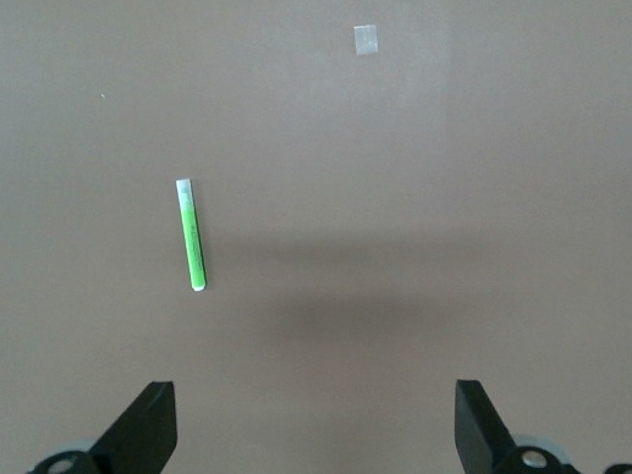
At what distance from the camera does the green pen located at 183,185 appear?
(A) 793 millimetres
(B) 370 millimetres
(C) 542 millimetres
C
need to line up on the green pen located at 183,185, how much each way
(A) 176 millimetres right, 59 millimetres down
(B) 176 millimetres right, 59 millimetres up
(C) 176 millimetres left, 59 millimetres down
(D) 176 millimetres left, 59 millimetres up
D
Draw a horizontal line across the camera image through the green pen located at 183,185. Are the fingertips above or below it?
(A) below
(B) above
A
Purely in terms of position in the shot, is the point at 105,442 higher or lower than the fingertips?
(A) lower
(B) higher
A
